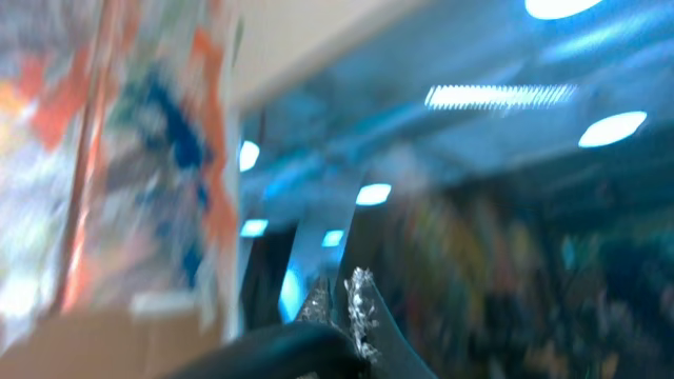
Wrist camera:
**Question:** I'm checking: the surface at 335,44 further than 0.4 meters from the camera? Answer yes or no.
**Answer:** Yes.

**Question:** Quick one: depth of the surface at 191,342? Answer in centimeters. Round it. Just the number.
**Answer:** 103

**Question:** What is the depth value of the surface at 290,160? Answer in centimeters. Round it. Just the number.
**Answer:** 201

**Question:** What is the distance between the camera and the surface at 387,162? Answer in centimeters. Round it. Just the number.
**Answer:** 207

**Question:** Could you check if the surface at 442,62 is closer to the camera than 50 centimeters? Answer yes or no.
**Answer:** No.

